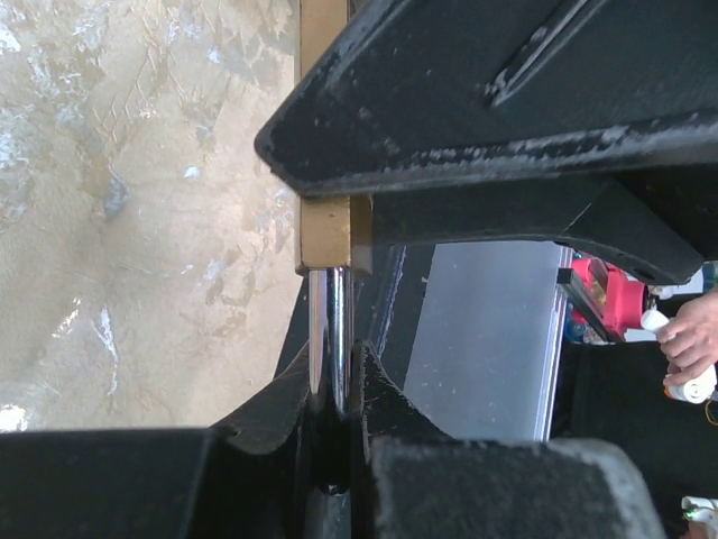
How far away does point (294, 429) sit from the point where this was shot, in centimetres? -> 7.4
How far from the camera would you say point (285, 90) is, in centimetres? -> 31.7
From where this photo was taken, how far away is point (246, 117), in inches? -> 11.4
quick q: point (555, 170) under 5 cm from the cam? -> No
